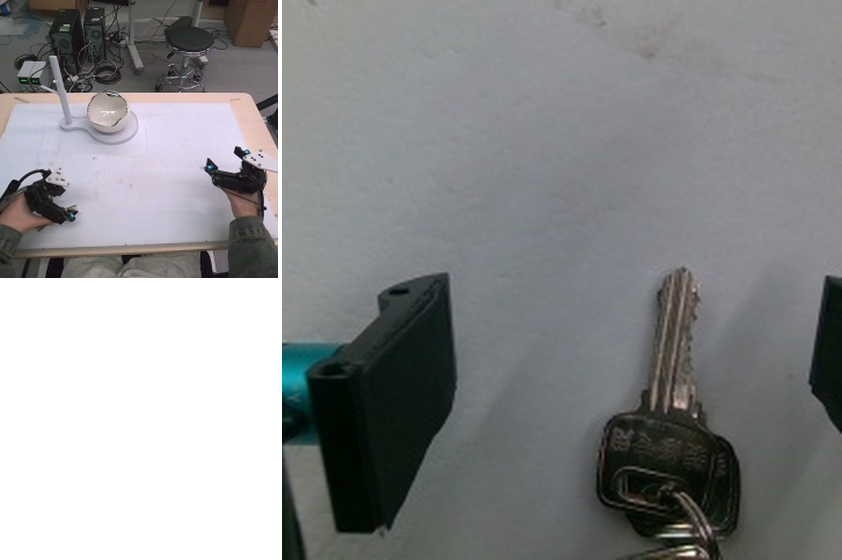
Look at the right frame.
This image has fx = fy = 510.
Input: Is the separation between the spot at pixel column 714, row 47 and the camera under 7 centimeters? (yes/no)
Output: no
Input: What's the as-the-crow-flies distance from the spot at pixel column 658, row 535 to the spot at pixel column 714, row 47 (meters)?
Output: 0.118 meters
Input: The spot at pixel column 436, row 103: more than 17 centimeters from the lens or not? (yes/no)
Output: no
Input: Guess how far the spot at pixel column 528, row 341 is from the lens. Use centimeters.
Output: 11.6 centimeters
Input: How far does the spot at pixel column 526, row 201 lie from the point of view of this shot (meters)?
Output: 0.123 meters
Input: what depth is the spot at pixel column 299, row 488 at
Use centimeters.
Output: 9.5 centimeters
